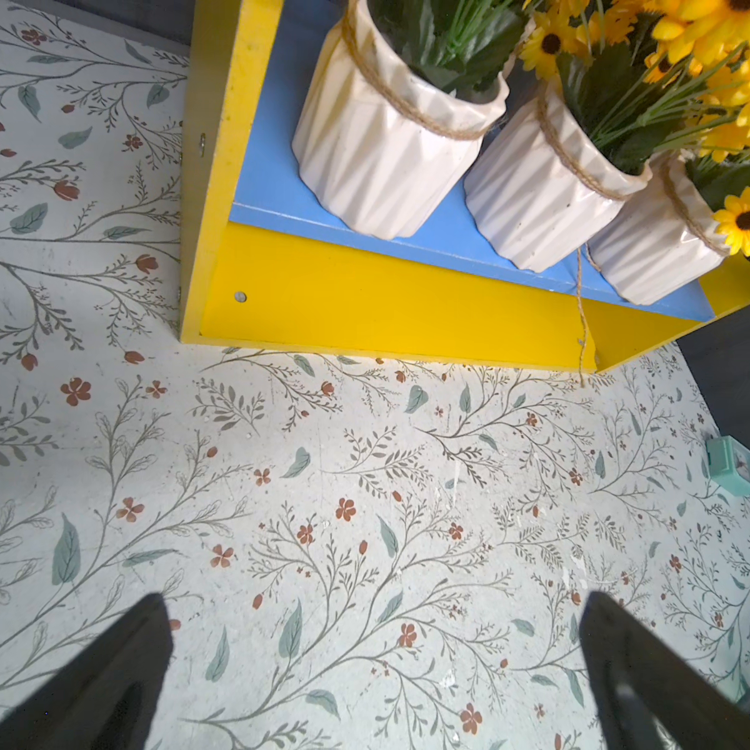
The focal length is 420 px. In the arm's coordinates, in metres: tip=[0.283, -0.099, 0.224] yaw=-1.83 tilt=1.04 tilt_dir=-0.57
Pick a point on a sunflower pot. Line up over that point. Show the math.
Sunflower pot: pixel (388, 139)
Spot straight below the gripper: (219, 615)
Offset right in the image ≈ 0.014 m
Offset up in the image ≈ 0.183 m
Image right, in the arm's axes = (cos(yaw), sin(yaw)) = (cos(-1.83), sin(-1.83)) = (-0.256, -0.967)
Image up, in the arm's axes = (-sin(yaw), cos(yaw)) = (0.967, -0.256)
Move = offset right * image right + offset up * image up = 0.014 * (-0.256, -0.967) + 0.183 * (0.967, -0.256) = (0.173, -0.060) m
Goal = tip + move = (0.283, -0.099) + (0.173, -0.060) = (0.456, -0.159) m
Length of the move = sqrt(0.173^2 + (-0.060)^2) = 0.183 m
Lined up already (within 0.02 m)? 0.183 >= 0.02, so no
